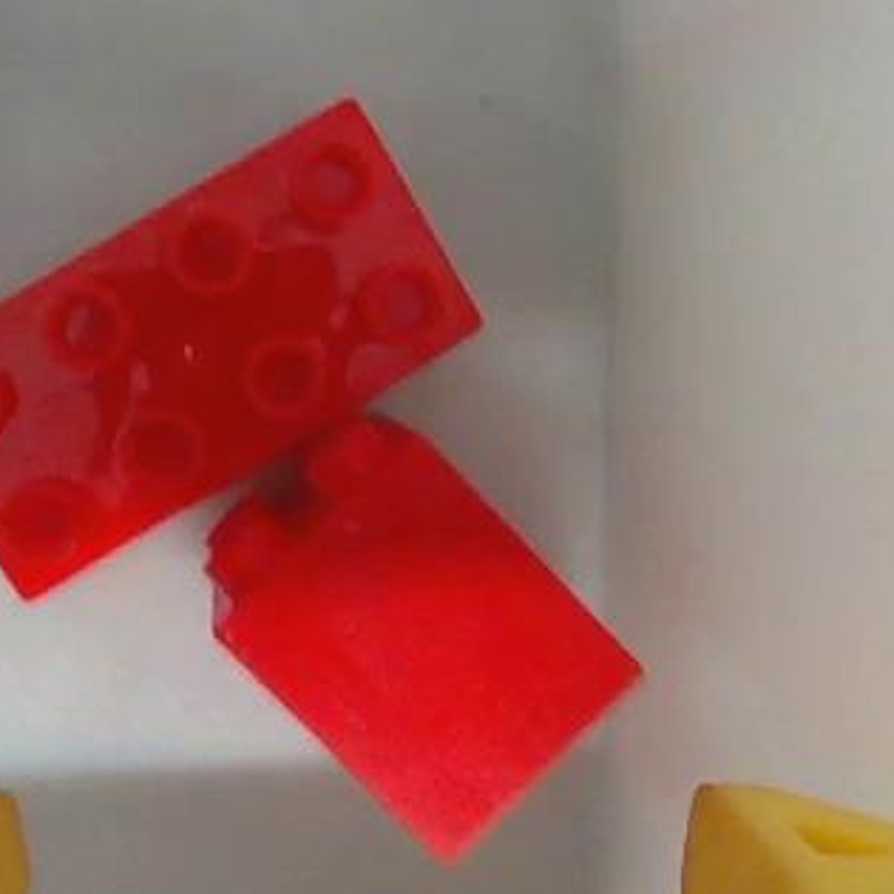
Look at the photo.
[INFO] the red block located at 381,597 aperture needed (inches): 1.7
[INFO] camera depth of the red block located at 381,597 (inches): 4.7
